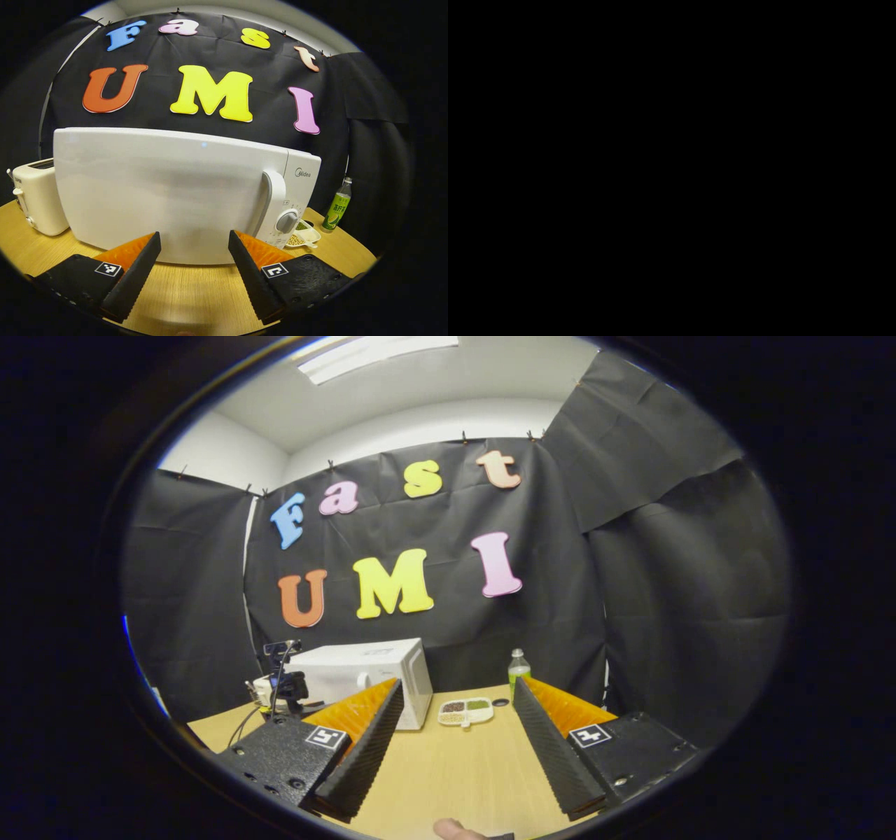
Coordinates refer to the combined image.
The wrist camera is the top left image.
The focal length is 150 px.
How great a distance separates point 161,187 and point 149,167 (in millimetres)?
28

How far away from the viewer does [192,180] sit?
0.515 ft

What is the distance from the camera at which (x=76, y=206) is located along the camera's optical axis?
0.418 feet

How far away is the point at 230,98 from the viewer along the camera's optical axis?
57.2 cm

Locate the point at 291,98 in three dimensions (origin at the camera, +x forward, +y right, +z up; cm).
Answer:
(62.1, 35.7, 39.2)

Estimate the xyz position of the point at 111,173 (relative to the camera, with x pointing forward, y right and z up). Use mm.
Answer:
(133, -125, -6)

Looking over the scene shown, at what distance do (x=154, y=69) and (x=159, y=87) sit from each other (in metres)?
0.120

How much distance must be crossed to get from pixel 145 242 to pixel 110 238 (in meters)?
0.120

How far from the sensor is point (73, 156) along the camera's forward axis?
0.113 m

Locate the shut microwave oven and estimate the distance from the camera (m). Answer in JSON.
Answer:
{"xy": [181, 191], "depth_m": 0.157}

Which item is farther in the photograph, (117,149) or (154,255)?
(117,149)

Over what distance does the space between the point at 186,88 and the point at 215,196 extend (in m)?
0.560

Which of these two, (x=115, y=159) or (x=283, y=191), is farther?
(x=283, y=191)

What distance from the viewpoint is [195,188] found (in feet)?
0.524

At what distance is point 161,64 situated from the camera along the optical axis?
1.536ft

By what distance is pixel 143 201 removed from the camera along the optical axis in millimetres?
150

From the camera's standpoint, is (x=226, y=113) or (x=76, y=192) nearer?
(x=76, y=192)

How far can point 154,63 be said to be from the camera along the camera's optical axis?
45.6 cm
